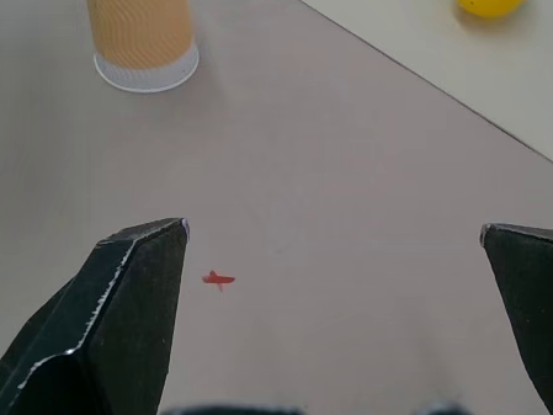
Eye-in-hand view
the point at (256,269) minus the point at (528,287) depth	18.9 cm
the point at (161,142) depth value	31.7 cm
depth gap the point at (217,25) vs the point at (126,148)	8.1 cm
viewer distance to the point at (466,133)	35.1 cm
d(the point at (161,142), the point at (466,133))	21.7 cm
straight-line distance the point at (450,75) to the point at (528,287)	34.2 cm
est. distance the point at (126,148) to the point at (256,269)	11.8 cm
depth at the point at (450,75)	38.7 cm
